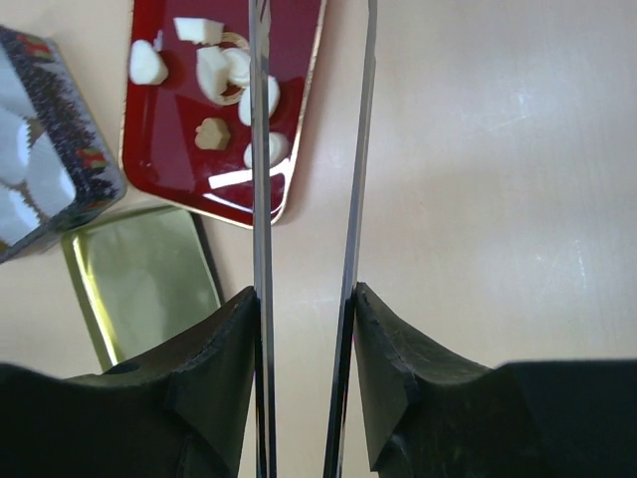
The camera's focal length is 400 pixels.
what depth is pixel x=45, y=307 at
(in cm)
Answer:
About 45.4 centimetres.
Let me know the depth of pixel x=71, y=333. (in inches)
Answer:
Roughly 17.7 inches from the viewpoint.
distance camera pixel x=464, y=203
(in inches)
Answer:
Pixel x=464, y=203 sits about 11.0 inches away.
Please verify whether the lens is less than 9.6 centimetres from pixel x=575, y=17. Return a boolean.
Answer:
false
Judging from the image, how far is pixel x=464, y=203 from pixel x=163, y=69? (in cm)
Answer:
Roughly 26.4 centimetres.
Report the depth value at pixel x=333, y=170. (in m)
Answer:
0.307 metres.
